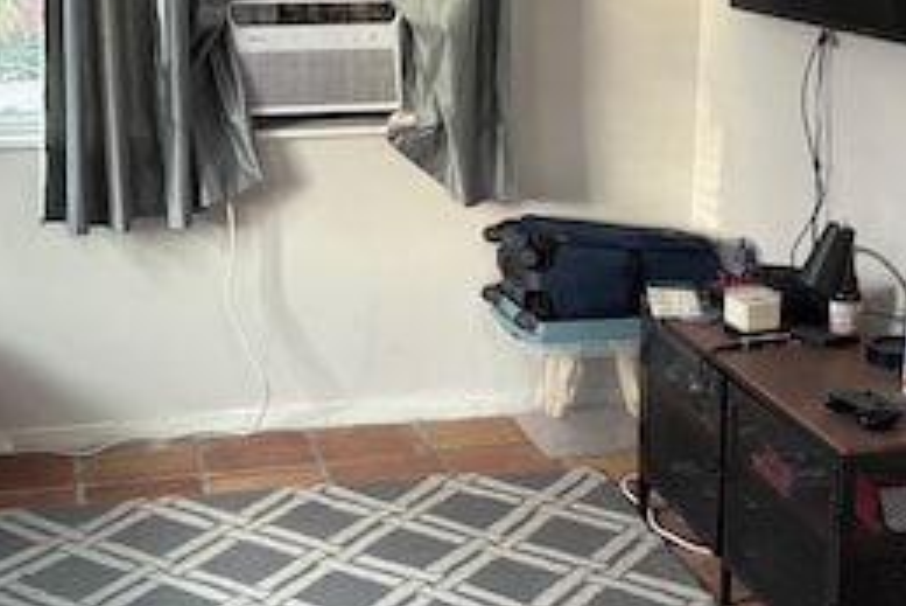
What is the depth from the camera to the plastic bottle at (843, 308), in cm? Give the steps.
Edge pixels: (846, 269), (845, 339)
True size parallel to the image plane ≈ 14.5 cm
Apparent size = √((846 − 845)² + (339 − 269)²) = 70 px
Focal length ≈ 1620 px
Distance from the camera = focal length × true size ÷ apparent size = 1620 × 14.5 ÷ 70 = 335.6 cm
